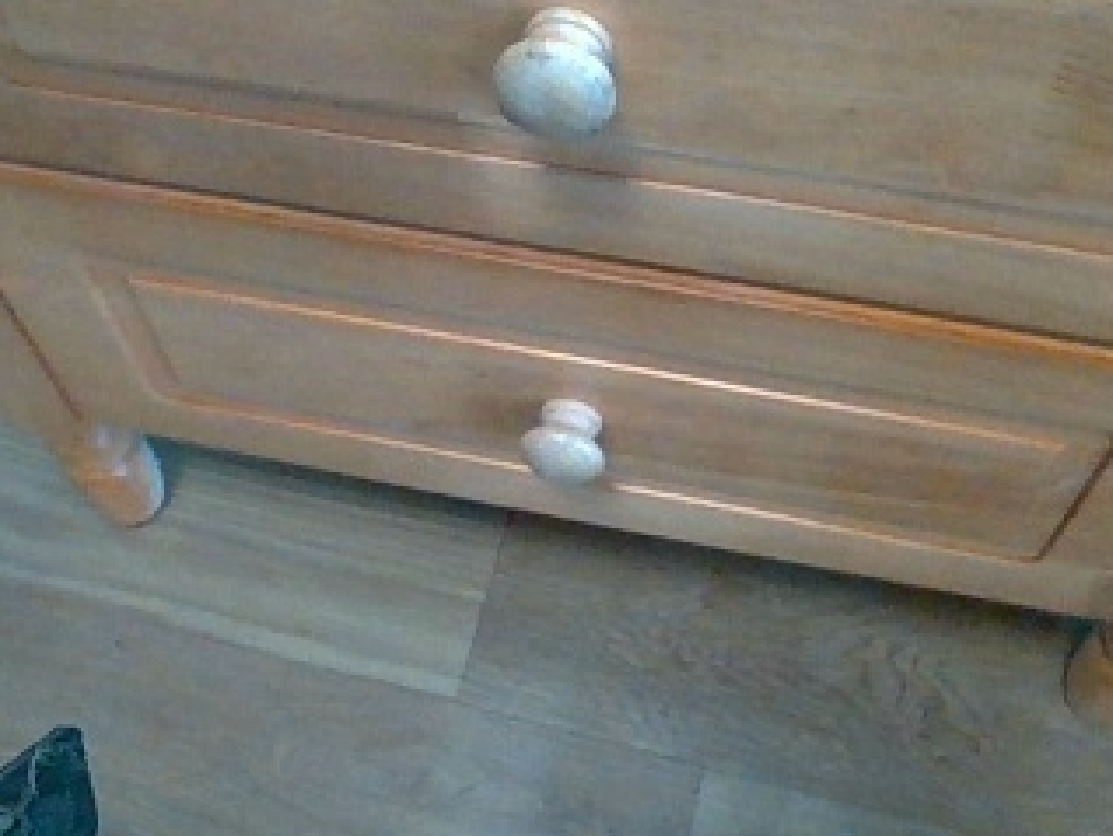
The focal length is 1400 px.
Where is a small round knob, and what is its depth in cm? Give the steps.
Position in the image: (554, 71)
Opposite edges: (556, 8), (556, 138)
Apparent size = 138 - 8 = 130 px
True size ≈ 2.6 cm
Depth = focal length · true size / apparent size = 1400 · 2.6 / 130 = 28.0 cm
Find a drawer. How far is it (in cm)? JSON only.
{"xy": [792, 428], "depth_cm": 39.8}
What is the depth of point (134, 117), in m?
0.35
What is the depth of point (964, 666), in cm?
56.4
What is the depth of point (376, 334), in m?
0.41
